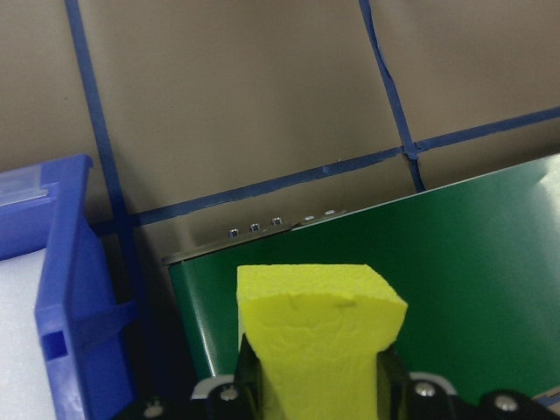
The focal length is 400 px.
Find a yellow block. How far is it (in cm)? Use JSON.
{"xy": [318, 321], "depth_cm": 13.1}
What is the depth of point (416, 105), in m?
0.356
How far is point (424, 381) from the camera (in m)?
0.115
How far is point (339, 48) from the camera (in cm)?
35.3
